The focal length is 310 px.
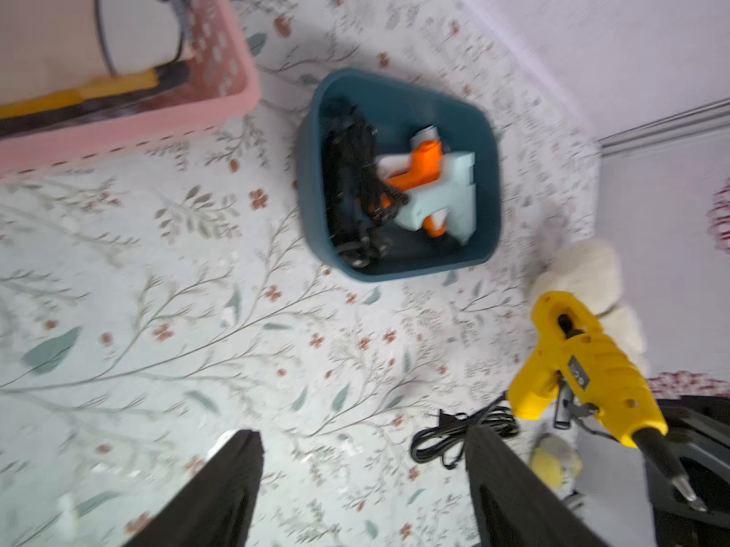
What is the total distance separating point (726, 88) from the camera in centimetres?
51.4

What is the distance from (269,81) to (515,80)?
1.259ft

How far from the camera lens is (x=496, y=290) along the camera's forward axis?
452 mm

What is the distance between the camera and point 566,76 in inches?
21.24

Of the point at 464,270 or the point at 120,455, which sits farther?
the point at 464,270

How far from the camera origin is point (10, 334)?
0.19 metres

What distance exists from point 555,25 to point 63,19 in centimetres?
57.8

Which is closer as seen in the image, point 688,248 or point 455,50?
point 455,50

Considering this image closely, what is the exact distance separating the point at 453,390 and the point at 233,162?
0.36 meters

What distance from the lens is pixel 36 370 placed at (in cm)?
19.6

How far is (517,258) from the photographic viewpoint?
1.566 ft

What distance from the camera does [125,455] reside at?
0.22m

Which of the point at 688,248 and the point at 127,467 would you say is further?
the point at 688,248

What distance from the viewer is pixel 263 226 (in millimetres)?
267

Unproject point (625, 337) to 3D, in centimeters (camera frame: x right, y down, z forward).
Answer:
(40.6, 9.3, 46.6)

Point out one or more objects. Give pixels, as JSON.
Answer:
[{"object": "storage box", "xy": [307, 190]}]

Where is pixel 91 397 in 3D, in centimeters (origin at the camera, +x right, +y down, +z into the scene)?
(-18.3, 7.8, 21.1)

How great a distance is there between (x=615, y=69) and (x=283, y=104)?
0.58 m
